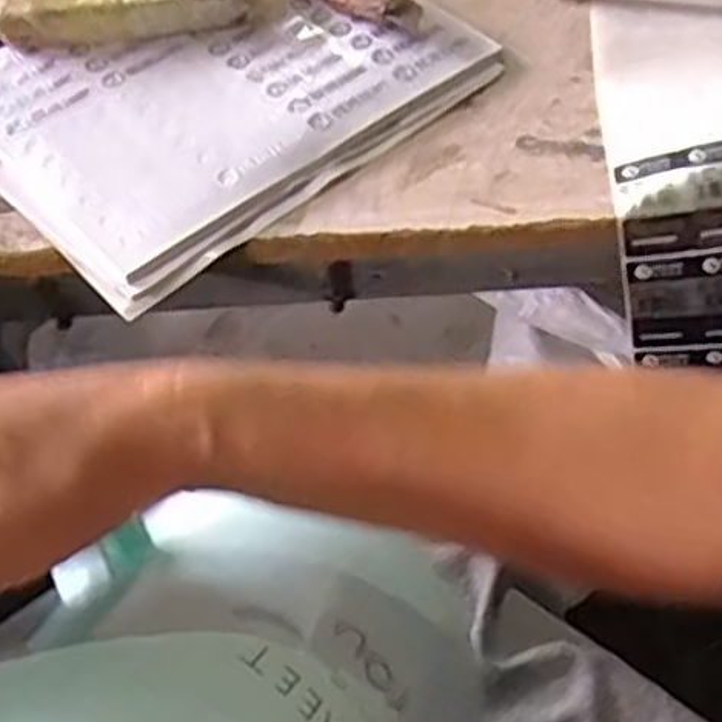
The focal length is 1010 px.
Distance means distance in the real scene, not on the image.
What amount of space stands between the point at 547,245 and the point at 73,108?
10.46 inches

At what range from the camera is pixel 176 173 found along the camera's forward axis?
523 millimetres

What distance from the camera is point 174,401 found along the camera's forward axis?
262 mm

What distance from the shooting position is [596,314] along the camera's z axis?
1.933 ft

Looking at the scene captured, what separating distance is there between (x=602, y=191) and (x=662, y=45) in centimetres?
12.6

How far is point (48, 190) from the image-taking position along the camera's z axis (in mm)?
527

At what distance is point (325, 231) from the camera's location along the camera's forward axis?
1.664 ft

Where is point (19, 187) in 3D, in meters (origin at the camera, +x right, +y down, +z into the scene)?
(-0.175, -0.089, 0.533)

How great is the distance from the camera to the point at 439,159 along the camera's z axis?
1.759 feet

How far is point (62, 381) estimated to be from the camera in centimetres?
26.5

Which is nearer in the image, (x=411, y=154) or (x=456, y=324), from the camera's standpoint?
(x=411, y=154)

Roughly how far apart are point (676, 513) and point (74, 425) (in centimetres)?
16.3

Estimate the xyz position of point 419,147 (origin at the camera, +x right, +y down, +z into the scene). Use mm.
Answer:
(31, -114, 543)

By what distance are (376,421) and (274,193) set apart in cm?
27.0

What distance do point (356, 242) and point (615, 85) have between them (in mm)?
180

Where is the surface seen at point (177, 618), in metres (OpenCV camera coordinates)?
(-0.052, 0.074, 0.291)

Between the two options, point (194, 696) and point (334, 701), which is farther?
point (334, 701)

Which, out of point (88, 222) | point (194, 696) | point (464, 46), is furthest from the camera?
point (464, 46)

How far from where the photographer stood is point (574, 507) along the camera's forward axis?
0.278 meters

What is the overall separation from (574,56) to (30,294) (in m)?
0.328

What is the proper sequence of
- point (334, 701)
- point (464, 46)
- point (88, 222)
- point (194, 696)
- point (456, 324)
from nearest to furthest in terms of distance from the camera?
1. point (194, 696)
2. point (334, 701)
3. point (88, 222)
4. point (464, 46)
5. point (456, 324)

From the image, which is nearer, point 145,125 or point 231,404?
point 231,404

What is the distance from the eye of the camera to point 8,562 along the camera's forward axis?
0.825ft
